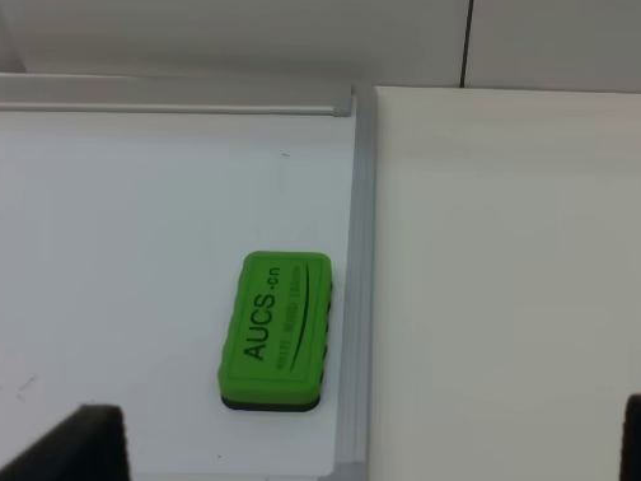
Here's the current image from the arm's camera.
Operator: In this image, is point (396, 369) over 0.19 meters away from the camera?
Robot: yes
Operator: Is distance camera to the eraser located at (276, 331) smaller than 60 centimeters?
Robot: yes
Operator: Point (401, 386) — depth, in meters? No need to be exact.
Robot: ~0.45 meters
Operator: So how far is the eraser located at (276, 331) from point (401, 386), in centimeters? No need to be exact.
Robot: ~8 centimeters
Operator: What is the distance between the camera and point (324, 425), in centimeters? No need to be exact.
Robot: ~43 centimeters
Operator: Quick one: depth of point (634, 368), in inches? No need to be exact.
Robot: ~18 inches
